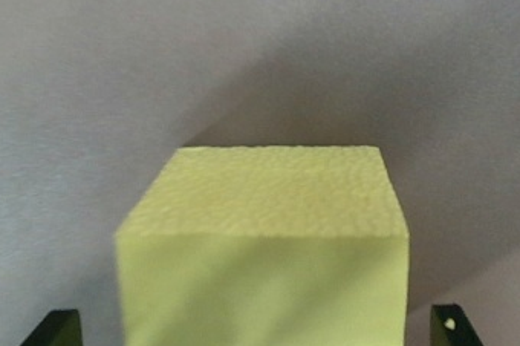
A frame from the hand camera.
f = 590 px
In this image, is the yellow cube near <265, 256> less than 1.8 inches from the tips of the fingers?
No.

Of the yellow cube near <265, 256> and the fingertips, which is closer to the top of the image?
The yellow cube near <265, 256>.

